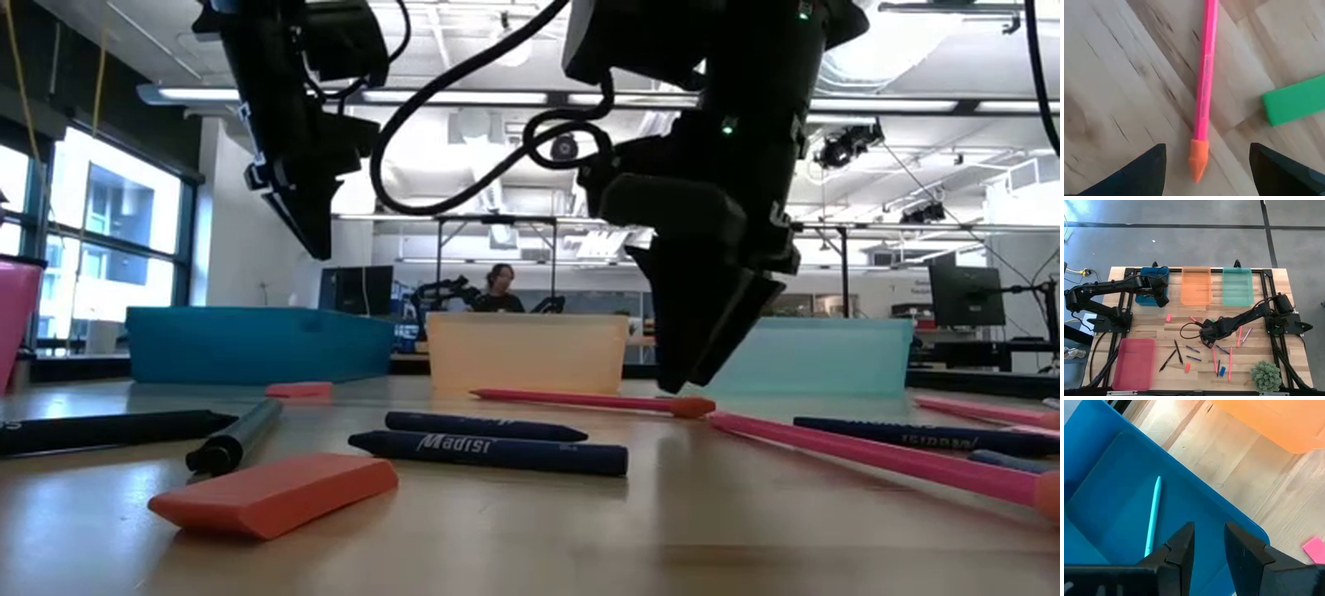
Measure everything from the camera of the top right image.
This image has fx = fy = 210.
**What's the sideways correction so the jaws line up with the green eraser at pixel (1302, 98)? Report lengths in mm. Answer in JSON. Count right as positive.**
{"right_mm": 53}

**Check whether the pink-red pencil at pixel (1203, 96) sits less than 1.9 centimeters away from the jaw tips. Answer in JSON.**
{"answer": false}

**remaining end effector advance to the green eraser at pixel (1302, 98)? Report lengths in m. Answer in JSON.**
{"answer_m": 0.020}

